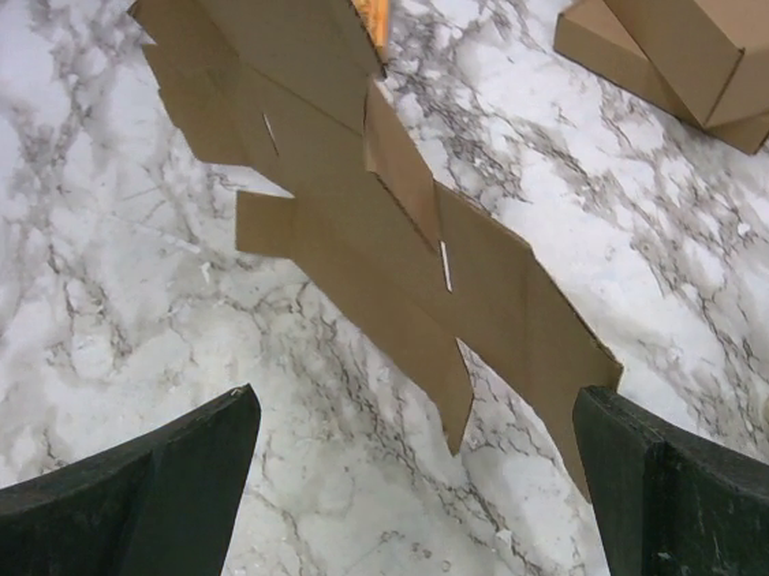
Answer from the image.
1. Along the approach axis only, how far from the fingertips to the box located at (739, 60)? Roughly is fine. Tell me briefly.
27 cm forward.
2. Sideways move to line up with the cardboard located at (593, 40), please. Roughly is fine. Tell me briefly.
Should be 14 cm right.
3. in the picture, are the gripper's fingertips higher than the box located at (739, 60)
No.
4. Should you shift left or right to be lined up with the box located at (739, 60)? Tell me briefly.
Right for the box located at (739, 60).
